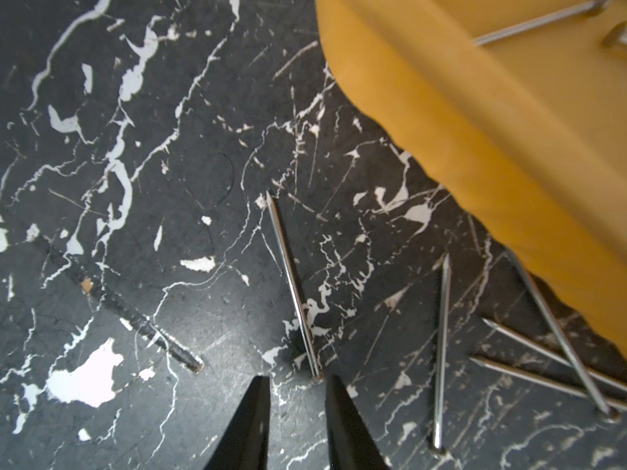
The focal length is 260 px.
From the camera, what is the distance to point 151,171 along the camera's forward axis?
0.110m

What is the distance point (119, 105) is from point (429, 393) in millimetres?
173

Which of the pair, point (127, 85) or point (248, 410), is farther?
point (127, 85)

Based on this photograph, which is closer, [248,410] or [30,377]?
[248,410]

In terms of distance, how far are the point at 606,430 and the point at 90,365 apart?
220 millimetres

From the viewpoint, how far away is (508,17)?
10.1cm

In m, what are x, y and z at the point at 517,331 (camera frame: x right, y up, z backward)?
(0.081, -0.036, -0.110)

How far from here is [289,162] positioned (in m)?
0.109

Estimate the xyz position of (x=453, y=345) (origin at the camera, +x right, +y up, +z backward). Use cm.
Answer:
(5.7, -4.2, -11.1)

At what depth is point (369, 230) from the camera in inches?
4.30

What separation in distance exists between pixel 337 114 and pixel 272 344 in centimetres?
9.3

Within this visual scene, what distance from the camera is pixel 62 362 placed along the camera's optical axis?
0.115 metres

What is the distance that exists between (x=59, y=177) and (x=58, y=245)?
0.028m

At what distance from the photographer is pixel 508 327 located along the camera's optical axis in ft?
0.360

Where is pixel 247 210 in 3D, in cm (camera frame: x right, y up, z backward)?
(-2.8, 1.0, -11.0)

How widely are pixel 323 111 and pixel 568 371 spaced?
0.447 ft

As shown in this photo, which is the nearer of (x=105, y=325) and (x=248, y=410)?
(x=248, y=410)

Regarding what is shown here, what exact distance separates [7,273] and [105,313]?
0.051 meters

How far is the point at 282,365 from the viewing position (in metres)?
0.113

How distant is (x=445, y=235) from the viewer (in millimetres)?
109

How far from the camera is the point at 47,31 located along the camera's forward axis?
108 mm
